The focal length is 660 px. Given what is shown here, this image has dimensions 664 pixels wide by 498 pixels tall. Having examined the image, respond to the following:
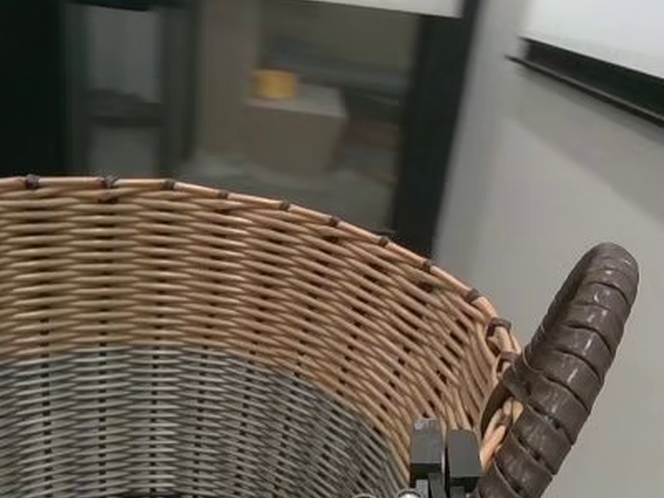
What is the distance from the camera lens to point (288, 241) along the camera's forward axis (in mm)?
410

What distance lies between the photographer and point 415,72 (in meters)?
1.743

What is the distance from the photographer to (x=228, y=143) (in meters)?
1.730

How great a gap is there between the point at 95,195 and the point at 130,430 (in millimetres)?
153

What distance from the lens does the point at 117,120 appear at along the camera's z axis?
163.7cm

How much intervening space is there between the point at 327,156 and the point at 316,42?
0.305m

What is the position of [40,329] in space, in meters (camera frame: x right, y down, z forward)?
(-0.171, 0.048, 0.404)

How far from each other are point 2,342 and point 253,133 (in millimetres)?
1386

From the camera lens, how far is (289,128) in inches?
69.30

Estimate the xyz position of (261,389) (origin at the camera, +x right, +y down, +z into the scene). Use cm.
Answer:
(-4.5, 9.1, 42.7)

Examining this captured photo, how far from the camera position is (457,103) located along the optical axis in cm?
172.2

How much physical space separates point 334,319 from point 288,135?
4.624 feet

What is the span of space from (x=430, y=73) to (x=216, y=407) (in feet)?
4.726

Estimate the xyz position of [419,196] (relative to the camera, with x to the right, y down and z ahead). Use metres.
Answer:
(0.250, -0.148, 1.855)

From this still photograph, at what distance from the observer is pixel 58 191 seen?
0.392 metres

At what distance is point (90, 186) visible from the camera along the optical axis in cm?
40.0

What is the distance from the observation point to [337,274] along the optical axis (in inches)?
15.77

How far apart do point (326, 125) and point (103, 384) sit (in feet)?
4.678
